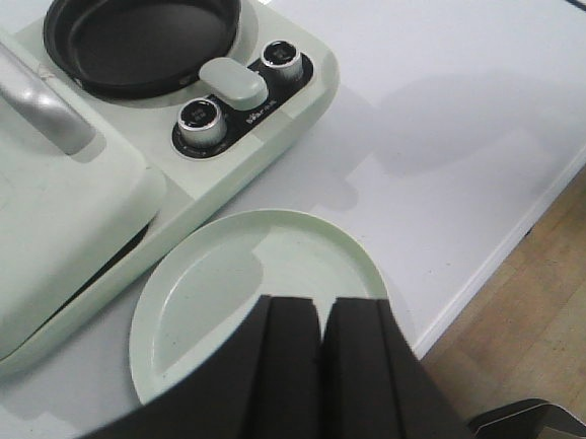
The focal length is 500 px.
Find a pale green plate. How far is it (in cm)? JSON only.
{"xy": [234, 275], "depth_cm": 38.3}
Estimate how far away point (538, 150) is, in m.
0.438
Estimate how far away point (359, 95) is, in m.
0.476
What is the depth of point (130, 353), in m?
0.341
